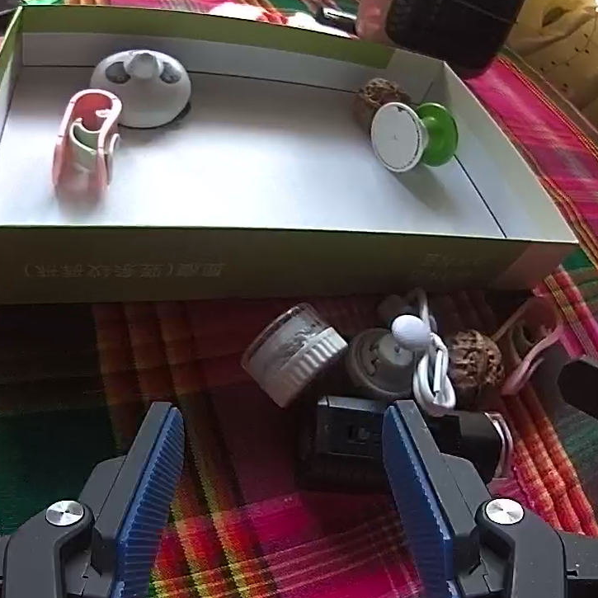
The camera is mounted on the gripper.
Q1. Measure the small jar at (294, 355) to the pink clip at (86, 146), straight line. Report lengths in metres.
A1. 0.11

Q2. Which lies at the greater depth: the white-green spool at (415, 134) or the small jar at (294, 355)?
A2. white-green spool

Q3. Determine whether the small jar at (294, 355) is wider than 0.01 metres. (yes/no)
A3. yes

Q4. Out of the shallow green box at (200, 265) and the grey round gadget at (143, 87), which one is the farther away?
A4. grey round gadget

Q5. So which is further, the black cylinder at (355, 449) or the pink clip at (86, 146)?
A5. pink clip

Q6. In this picture, how far from the camera is the walnut at (379, 91)? Report lengths in metres.
A6. 0.24

